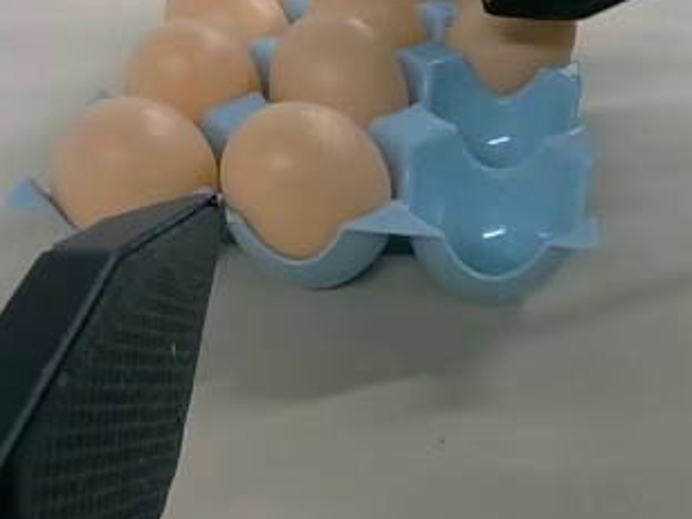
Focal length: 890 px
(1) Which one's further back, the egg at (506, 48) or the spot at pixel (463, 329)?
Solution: the egg at (506, 48)
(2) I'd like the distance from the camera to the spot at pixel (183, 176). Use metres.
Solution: 0.223 m
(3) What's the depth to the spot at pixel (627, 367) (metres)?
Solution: 0.206 m
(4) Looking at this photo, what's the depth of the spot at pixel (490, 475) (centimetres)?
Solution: 18.1 cm
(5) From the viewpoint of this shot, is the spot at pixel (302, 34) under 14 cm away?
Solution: no
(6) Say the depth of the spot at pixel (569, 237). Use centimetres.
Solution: 19.6 cm
